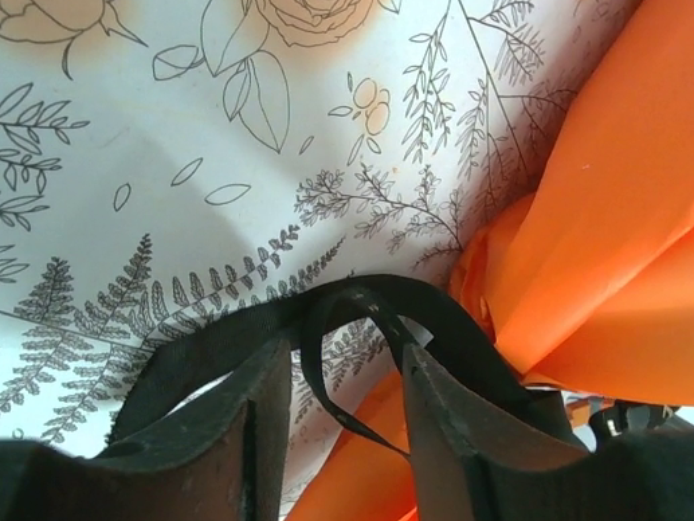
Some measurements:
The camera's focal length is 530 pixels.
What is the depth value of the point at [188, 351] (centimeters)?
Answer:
I'd say 14.4 centimeters.
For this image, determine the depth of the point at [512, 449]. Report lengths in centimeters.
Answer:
Somewhere near 7.2 centimeters.
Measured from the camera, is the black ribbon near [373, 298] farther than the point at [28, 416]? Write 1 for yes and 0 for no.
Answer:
1
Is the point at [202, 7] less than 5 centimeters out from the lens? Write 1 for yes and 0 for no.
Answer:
0
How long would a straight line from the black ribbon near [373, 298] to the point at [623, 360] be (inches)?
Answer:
Straight line: 3.3 inches.
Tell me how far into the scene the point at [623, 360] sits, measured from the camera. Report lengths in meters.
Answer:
I'd estimate 0.171 meters.
